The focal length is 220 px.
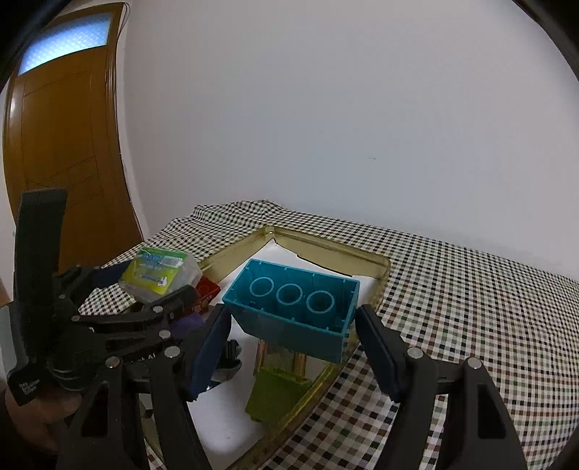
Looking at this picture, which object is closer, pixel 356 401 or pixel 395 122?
pixel 356 401

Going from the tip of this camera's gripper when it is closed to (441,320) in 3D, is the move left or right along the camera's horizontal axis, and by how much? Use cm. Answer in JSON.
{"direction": "right", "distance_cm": 24.2}

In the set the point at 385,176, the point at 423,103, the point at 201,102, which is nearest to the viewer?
the point at 423,103

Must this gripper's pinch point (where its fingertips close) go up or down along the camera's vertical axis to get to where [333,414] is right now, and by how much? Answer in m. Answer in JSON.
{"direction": "down", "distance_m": 0.150}

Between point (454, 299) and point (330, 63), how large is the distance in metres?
0.527

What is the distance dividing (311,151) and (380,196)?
0.627 feet

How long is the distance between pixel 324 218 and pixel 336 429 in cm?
49.1

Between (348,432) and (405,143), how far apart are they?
47.9cm

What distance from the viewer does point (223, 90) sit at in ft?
1.747

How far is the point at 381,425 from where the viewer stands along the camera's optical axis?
17.6 centimetres

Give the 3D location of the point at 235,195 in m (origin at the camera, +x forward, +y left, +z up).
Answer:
(0.711, 0.171, 0.170)

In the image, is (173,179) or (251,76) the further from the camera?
(173,179)

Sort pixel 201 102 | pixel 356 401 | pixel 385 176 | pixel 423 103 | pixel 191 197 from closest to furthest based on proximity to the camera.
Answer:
pixel 356 401
pixel 423 103
pixel 385 176
pixel 201 102
pixel 191 197

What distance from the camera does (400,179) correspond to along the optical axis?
0.415 meters

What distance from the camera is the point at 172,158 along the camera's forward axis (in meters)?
0.822

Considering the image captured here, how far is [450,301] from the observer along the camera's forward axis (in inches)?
12.34

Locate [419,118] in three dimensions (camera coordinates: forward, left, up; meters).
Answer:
(0.327, -0.250, 0.246)

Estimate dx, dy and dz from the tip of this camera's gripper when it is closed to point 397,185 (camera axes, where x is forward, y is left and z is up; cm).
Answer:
(29.6, -22.9, 16.7)

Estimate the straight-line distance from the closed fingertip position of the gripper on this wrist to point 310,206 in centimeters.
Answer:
47.5

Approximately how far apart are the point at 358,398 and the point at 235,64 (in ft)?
2.504

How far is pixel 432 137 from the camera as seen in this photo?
33.1cm

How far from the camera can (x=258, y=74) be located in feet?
1.488

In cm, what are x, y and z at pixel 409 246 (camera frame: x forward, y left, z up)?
(47.4, -28.1, 0.2)

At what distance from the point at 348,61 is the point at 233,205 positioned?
1.824ft

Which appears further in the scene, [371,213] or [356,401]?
[371,213]

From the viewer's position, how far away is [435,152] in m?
0.343

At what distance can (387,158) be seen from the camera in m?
0.408
